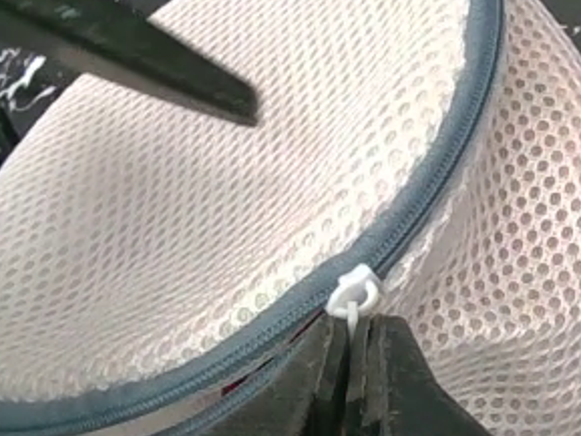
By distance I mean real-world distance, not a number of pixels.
Question: Quick check: how far is the point at column 411, row 232 from the point at column 332, row 151? Reply in plain English.
Answer: The direct distance between the point at column 411, row 232 and the point at column 332, row 151 works out to 1.1 inches.

Question: At what distance from the camera does the point at column 507, row 248 appear? Reply in plain English.
Answer: As far as I can tell, the point at column 507, row 248 is 6.3 inches from the camera.

Question: Give me the range from the camera to the point at column 177, row 57. Reply in plain English.
Answer: The distance from the camera to the point at column 177, row 57 is 5.5 inches.

Question: Between the point at column 177, row 57 and the point at column 545, row 77, what's the distance? Reply in plain English.
Answer: Going straight from the point at column 177, row 57 to the point at column 545, row 77 covers 2.8 inches.

Question: The point at column 1, row 143 — depth? Reply in plain English.
Answer: Looking through the camera, the point at column 1, row 143 is about 20.1 inches away.

Question: distance camera the point at column 545, row 77
Reply in plain English.
Answer: The distance between the lens and the point at column 545, row 77 is 6.6 inches.

Question: How far back from the lens is the point at column 411, row 232? Reply in plain English.
Answer: The camera sees the point at column 411, row 232 at a depth of 5.8 inches.

